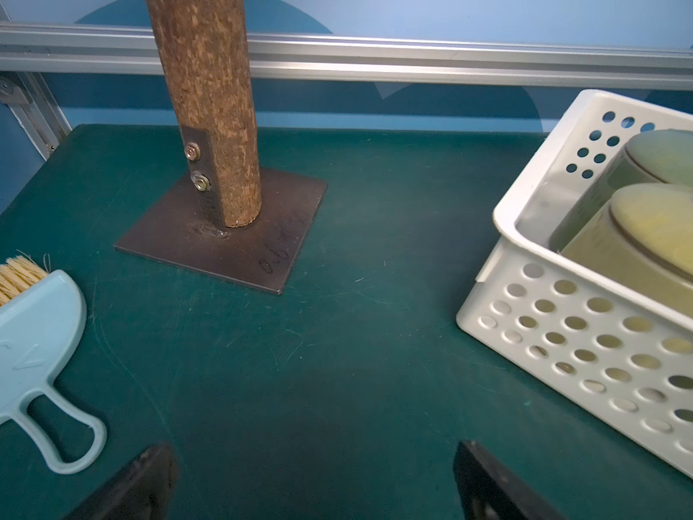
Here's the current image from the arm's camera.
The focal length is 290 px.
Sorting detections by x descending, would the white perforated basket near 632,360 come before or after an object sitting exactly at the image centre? before
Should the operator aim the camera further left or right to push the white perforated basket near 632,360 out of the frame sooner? left
